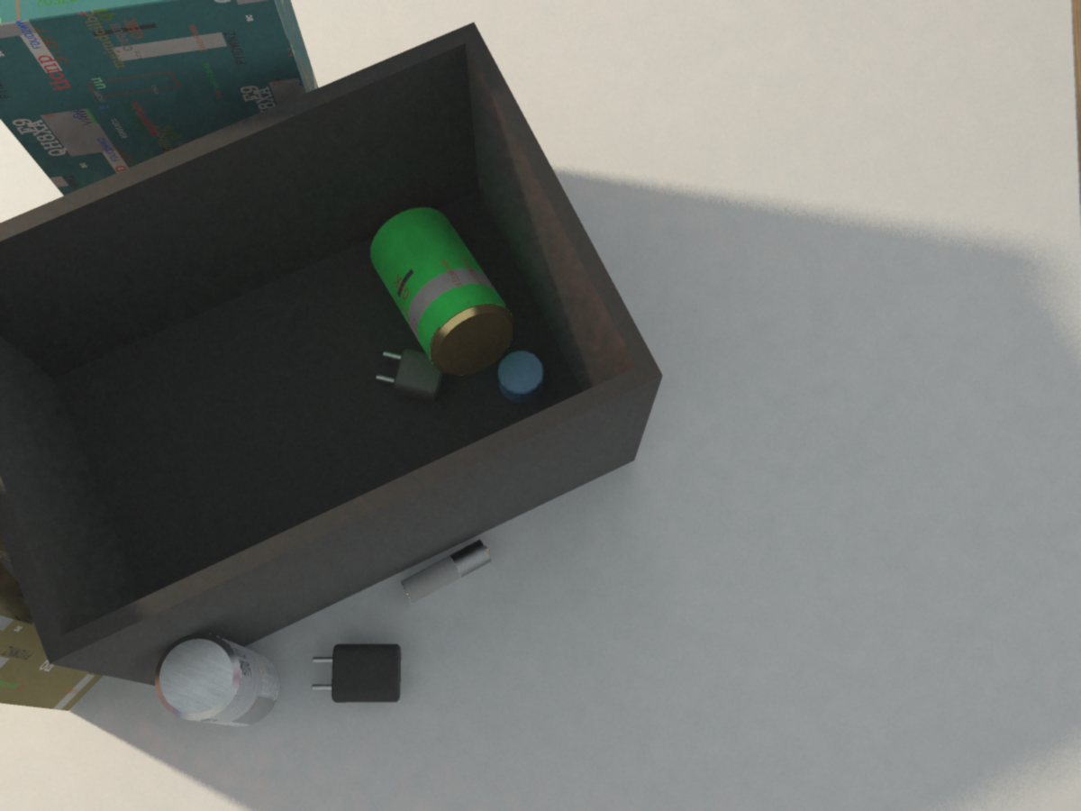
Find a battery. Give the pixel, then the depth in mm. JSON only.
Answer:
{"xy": [446, 570], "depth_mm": 926}

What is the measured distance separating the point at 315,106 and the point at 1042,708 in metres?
0.651

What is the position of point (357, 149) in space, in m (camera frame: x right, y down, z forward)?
(-0.124, -0.173, 0.873)

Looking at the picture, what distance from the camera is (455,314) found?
0.885 metres

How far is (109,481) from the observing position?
958 mm

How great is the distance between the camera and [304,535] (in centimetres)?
72.9

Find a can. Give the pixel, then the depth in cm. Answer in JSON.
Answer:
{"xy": [441, 291], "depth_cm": 89.9}

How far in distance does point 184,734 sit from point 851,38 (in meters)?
0.754

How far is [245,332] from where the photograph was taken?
3.247 ft

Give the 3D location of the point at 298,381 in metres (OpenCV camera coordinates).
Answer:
(-0.184, -0.018, 0.980)

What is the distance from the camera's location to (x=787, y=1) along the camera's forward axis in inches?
42.25

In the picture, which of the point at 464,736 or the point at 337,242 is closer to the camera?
the point at 464,736

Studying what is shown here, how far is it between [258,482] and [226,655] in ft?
0.624

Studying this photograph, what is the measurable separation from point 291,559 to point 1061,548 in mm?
567

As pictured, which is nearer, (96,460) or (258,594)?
(258,594)

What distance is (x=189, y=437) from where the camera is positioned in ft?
3.174

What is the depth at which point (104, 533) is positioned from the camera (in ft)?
2.999

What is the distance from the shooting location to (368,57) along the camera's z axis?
3.468ft

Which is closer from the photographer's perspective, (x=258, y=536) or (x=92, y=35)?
(x=92, y=35)
